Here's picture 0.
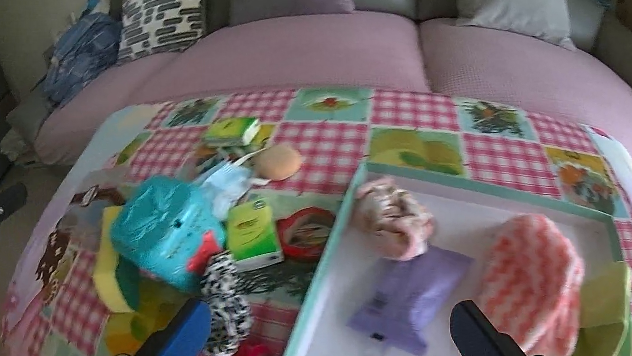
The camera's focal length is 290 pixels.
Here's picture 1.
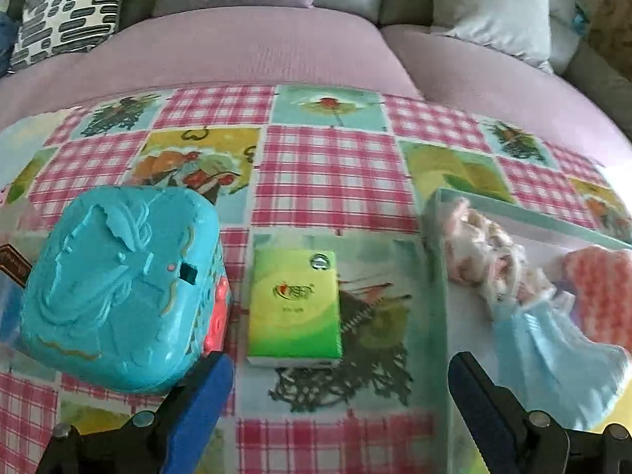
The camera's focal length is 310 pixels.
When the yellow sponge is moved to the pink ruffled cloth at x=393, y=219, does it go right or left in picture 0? right
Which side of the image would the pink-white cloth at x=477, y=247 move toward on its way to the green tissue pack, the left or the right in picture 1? left
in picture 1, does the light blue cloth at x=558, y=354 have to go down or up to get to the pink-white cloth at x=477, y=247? up
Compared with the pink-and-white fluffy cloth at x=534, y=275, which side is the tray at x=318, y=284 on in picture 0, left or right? left
